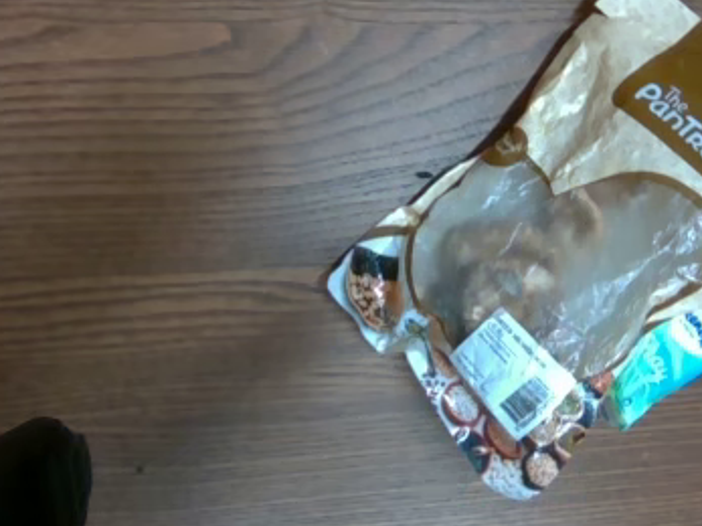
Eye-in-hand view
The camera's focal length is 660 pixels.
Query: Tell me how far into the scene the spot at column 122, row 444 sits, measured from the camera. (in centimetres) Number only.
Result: 33.6
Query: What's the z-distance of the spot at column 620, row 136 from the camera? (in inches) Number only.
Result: 11.4
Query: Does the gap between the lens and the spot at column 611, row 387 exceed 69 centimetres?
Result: no
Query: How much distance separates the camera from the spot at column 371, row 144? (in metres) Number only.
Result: 0.334
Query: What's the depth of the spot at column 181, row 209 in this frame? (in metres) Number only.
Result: 0.329
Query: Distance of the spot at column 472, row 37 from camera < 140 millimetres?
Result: no
